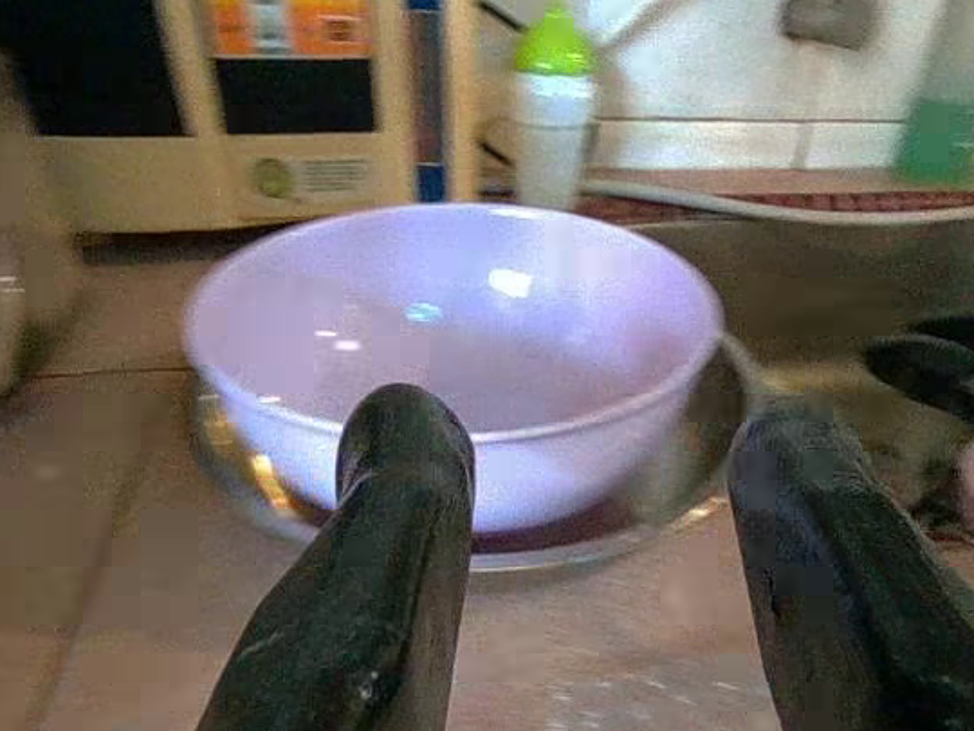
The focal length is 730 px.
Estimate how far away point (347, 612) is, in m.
0.061
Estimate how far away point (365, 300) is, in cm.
24.9
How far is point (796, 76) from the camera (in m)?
0.555
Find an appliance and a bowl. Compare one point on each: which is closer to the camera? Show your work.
Appliance: at (193, 107), depth ≈ 32.4 cm
Bowl: at (567, 333), depth ≈ 26.2 cm
Comparison: 26.2 < 32.4
Answer: bowl
